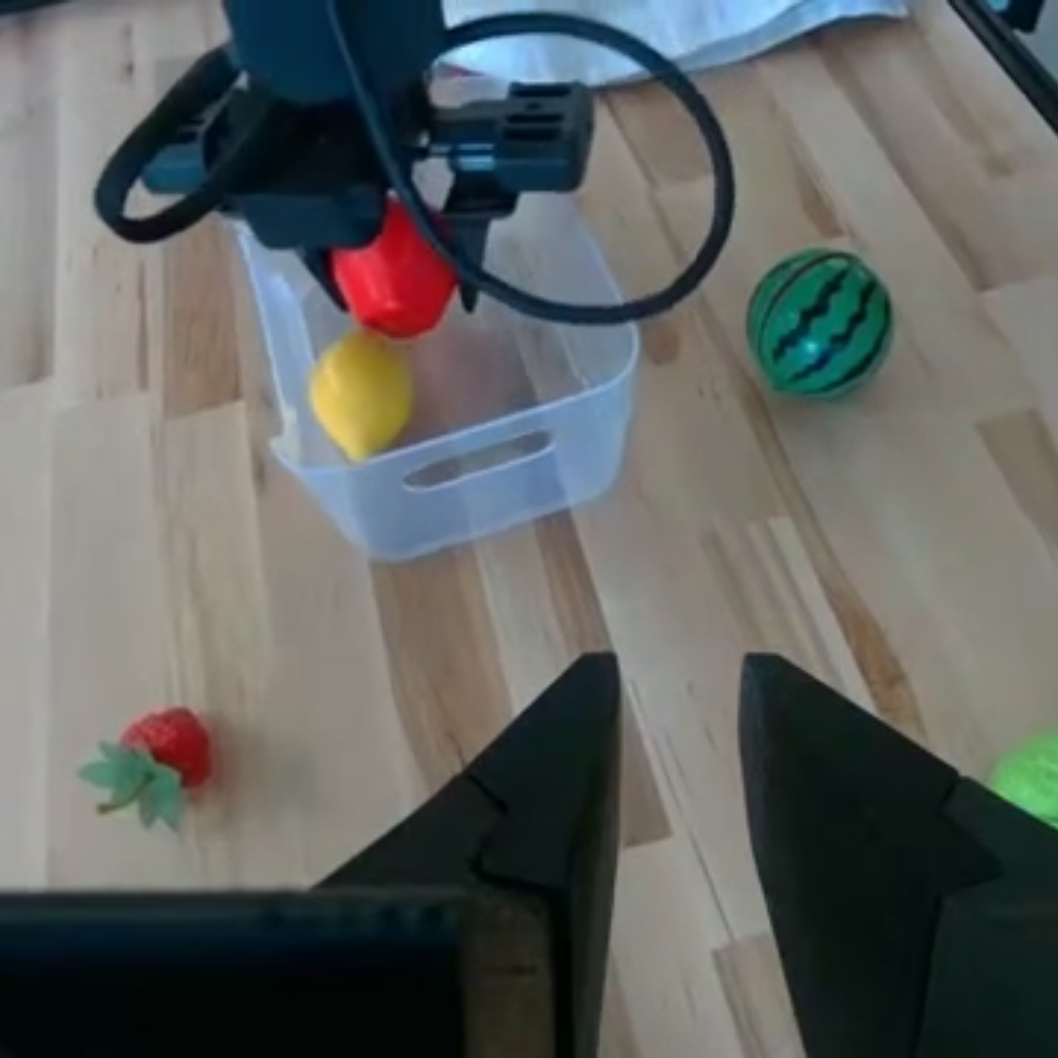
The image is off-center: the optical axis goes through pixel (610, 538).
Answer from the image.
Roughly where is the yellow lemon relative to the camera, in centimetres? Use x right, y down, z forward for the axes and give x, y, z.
(-9.9, -6.4, 38.1)
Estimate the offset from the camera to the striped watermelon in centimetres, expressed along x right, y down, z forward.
(8.8, -9.0, 39.5)
